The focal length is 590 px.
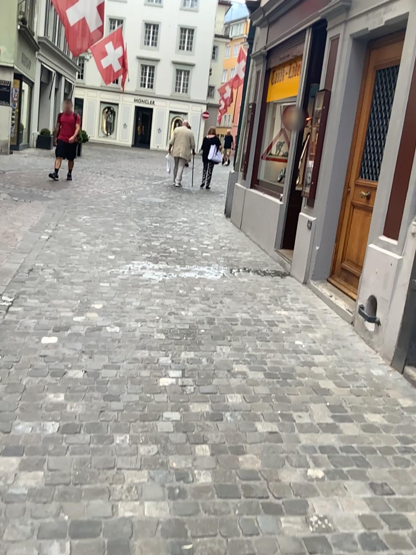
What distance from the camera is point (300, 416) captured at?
304cm

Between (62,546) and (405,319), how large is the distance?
2.51 meters

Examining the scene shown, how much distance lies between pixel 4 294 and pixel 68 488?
2567 millimetres

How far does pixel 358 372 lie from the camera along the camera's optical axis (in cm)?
372

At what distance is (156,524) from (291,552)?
486mm

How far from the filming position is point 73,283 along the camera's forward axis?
498 cm

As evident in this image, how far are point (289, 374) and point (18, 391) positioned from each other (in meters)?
1.55

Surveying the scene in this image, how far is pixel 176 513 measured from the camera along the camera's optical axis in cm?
219

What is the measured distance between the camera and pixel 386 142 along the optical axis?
4093 millimetres

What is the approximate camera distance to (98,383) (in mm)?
3223

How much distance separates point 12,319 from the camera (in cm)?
408

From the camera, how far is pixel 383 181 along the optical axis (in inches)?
161

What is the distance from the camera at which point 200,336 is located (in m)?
4.09

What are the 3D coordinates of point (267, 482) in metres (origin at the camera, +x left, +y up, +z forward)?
(-0.24, -0.85, 2.43)

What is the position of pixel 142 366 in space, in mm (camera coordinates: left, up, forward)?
(384, -525, 3495)

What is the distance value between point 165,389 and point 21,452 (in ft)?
3.01

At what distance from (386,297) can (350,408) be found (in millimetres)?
1045

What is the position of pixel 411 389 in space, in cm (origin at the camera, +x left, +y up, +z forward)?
(-122, -67, 351)
